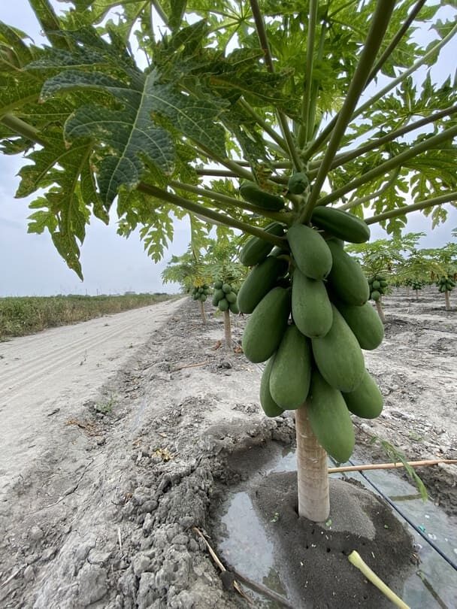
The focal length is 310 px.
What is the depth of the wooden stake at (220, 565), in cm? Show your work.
Edge pixels: (195, 526), (250, 604)
Actual size: about 42.2 cm
Size in pixels = sqrt((250 - 195)^2 + (604 - 526)^2) = 95 px
Distance = focal length * actual size / size in pixels = 310 * 42.2 / 95 = 137.7 cm
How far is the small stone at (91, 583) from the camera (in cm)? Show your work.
Edge pixels: (88, 564), (88, 606)
Actual size: about 17.4 cm
Size in pixels = 606 - 564 = 42 px
Distance = focal length * actual size / size in pixels = 310 * 17.4 / 42 = 128.4 cm
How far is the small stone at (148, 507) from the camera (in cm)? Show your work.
Edge pixels: (141, 506), (157, 506)
Actual size: about 8.8 cm
Size in pixels = 157 - 141 = 16 px
Distance = focal length * actual size / size in pixels = 310 * 8.8 / 16 = 170.5 cm
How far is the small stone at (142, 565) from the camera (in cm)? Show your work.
Edge pixels: (141, 554), (140, 576)
Actual size: about 9.2 cm
Size in pixels = sqrt((141 - 140)^2 + (576 - 554)^2) = 22 px
Distance = focal length * actual size / size in pixels = 310 * 9.2 / 22 = 129.6 cm
